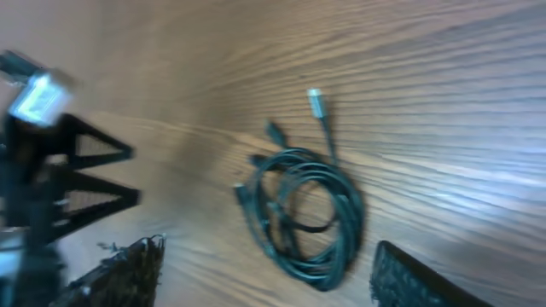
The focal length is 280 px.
What depth would a depth sensor at the camera report for point (467, 152)?
Approx. 20.2 cm.
What depth would a depth sensor at the camera report for point (499, 118)?
Approx. 19.3 cm.
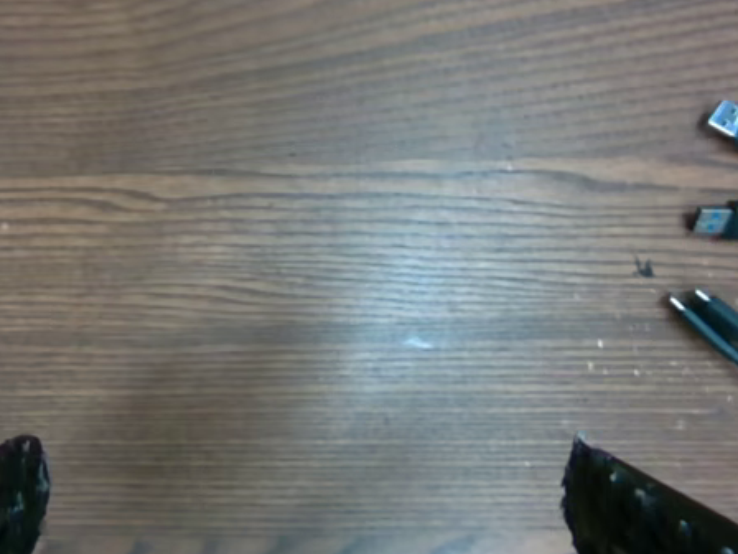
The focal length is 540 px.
What depth would a depth sensor at the camera report for point (88, 408)?
Approx. 22.3 cm.
What depth would a depth sensor at the camera report for point (486, 88)?
Approx. 25.5 cm.
